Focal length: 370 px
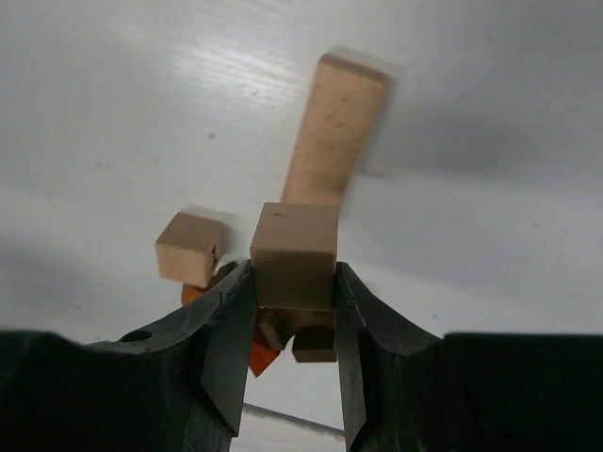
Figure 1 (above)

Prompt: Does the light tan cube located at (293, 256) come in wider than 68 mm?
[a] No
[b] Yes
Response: a

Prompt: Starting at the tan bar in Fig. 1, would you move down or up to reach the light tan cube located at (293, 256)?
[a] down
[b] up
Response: a

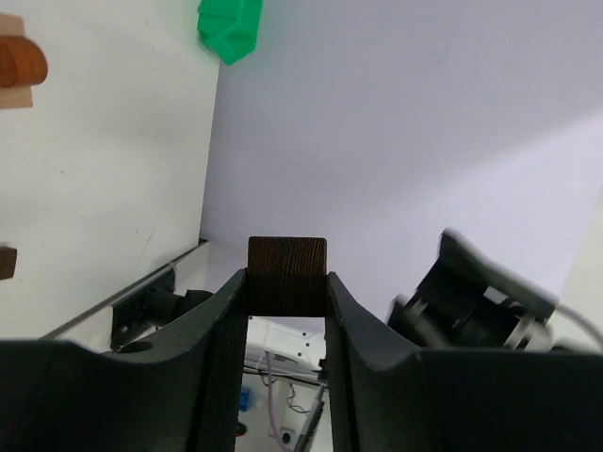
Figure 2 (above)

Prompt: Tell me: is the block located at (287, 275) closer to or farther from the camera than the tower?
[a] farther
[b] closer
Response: b

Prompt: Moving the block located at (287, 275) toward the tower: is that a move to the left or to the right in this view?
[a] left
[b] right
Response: a

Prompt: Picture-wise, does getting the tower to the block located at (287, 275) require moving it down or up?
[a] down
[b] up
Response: a

